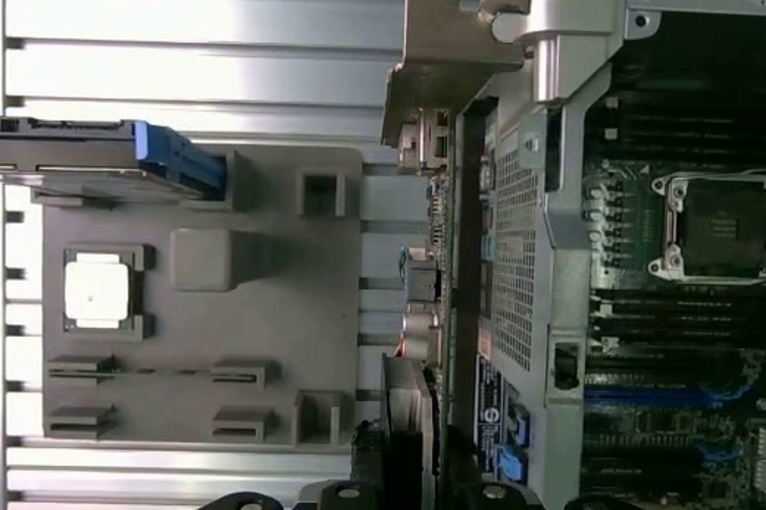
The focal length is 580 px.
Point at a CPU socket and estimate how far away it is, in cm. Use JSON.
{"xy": [724, 225], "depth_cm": 38.8}
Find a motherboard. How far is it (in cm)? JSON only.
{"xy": [719, 196], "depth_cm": 38.7}
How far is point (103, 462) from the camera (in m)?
0.41
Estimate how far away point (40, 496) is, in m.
0.41
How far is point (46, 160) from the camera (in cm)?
24.6
